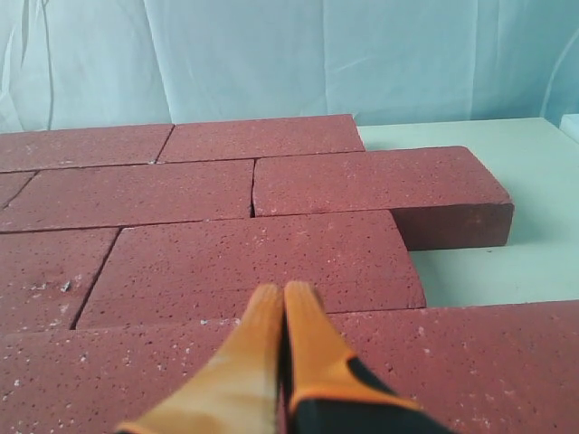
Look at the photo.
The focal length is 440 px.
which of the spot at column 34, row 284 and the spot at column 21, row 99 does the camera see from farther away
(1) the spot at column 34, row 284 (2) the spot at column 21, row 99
(2)
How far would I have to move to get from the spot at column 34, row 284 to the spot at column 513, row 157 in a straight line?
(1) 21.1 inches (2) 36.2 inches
(1)
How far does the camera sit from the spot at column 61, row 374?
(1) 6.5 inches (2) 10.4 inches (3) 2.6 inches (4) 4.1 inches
(2)
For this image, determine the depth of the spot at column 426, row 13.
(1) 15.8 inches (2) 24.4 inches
(2)
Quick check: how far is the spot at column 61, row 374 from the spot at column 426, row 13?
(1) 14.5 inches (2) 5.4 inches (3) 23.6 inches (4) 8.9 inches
(3)
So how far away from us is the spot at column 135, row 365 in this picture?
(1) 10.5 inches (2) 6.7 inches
(1)
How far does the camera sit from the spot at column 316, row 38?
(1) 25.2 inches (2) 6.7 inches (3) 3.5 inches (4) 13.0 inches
(1)
